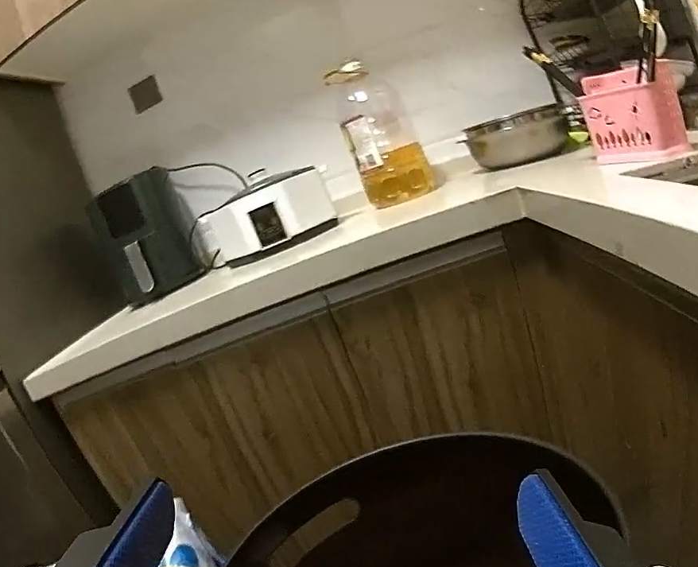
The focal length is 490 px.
Q1. distance camera the white cooker @ (273, 217)
A1. approximately 96.5 cm

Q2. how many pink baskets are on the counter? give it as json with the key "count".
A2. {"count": 1}

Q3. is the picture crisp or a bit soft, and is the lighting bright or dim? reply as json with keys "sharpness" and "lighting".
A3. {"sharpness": "a bit soft", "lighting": "dim"}

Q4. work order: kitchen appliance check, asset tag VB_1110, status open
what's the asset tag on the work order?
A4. VB_1110

Q5. which of the pink caddy @ (638, 118) and the spot at (373, 317) does the camera see from farther away
A5. the spot at (373, 317)

Q6. Distance of the steel bowl @ (519, 137) from the lens?
A6. approximately 97.5 cm

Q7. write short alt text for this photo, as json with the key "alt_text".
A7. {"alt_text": "tilted view of a kitchen corner with appliances, a bottle of yellow liquid, a metal bowl and a pink basket on a pale counter above wood-look cabinets"}

Q8. Not the pixel distance, the real one: how far is the white cooker @ (273, 217) from the air fryer @ (141, 229)?
A8. approximately 35.7 cm

